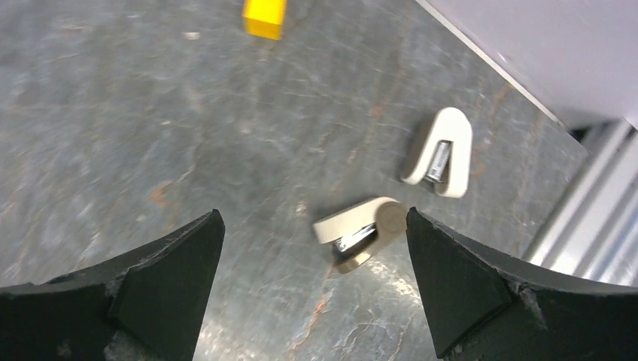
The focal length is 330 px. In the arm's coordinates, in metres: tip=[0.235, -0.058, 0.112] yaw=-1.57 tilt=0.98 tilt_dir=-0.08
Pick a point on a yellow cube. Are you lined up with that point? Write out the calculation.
Yellow cube: at (271, 20)
Going straight down, the gripper lands at: (299, 214)
Offset right in the picture ≈ -0.023 m
Offset up in the picture ≈ 0.139 m
Picture right, in the arm's axes = (cos(yaw), sin(yaw)) = (cos(-1.57), sin(-1.57)) = (0.001, -1.000)
Picture up, in the arm's axes = (-sin(yaw), cos(yaw)) = (1.000, 0.001)
Move = offset right * picture right + offset up * picture up = -0.023 * (0.001, -1.000) + 0.139 * (1.000, 0.001) = (0.139, 0.023) m
New position = tip + move = (0.235, -0.058) + (0.139, 0.023) = (0.374, -0.035) m
Distance to move = sqrt(0.139^2 + 0.023^2) = 0.141 m
Lined up (within 0.02 m)? 0.141 >= 0.02, so no
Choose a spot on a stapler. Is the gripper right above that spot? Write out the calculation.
Stapler: at (437, 162)
Going straight down, the gripper lands at: (299, 214)
Offset right in the picture ≈ 0.104 m
Offset up in the picture ≈ 0.039 m
Picture right, in the arm's axes = (cos(yaw), sin(yaw)) = (cos(-1.57), sin(-1.57)) = (0.001, -1.000)
Picture up, in the arm's axes = (-sin(yaw), cos(yaw)) = (1.000, 0.001)
Move = offset right * picture right + offset up * picture up = 0.104 * (0.001, -1.000) + 0.039 * (1.000, 0.001) = (0.039, -0.104) m
New position = tip + move = (0.235, -0.058) + (0.039, -0.104) = (0.274, -0.162) m
Distance to move = sqrt(0.039^2 + (-0.104)^2) = 0.111 m
Lined up (within 0.02 m)? 0.111 >= 0.02, so no
